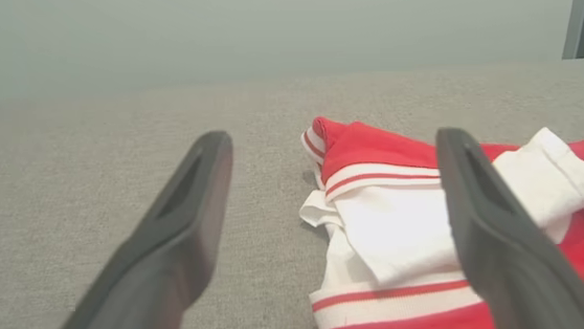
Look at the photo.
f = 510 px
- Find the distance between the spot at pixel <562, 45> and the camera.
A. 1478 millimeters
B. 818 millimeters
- B
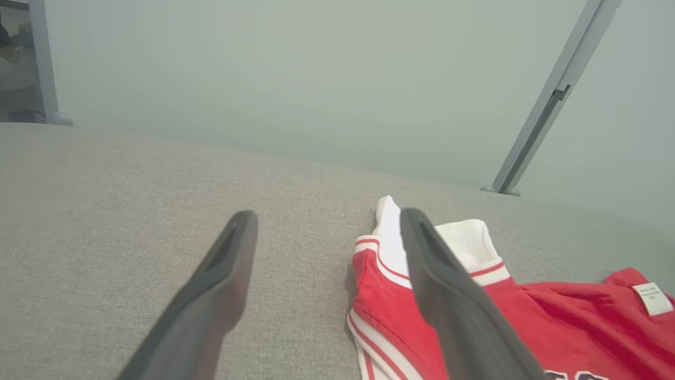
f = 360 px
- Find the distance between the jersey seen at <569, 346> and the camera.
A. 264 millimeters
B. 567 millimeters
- A
